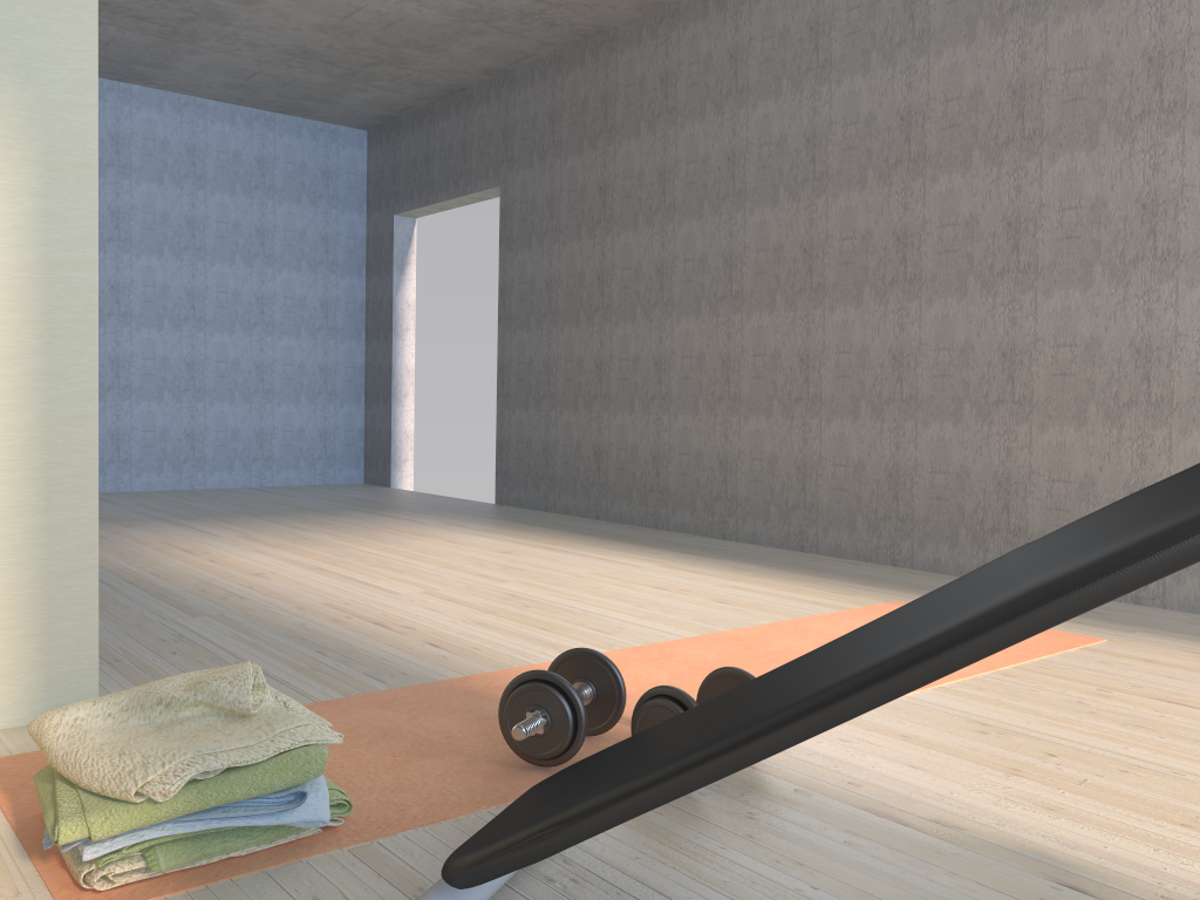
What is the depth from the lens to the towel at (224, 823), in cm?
162.2
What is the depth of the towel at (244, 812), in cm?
159.6
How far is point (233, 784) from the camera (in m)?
1.53
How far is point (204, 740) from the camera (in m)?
1.54
